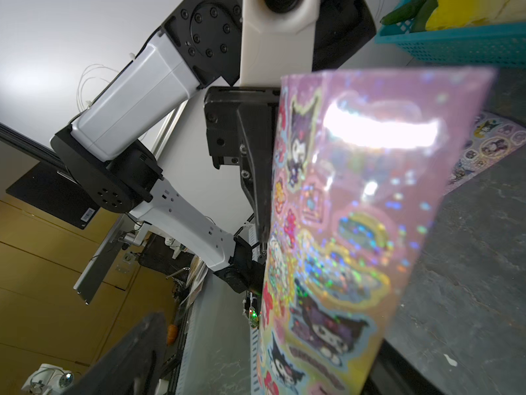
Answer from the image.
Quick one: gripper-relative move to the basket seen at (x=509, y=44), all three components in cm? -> The move is 30.5 centimeters right, 12.2 centimeters up and 25.1 centimeters forward.
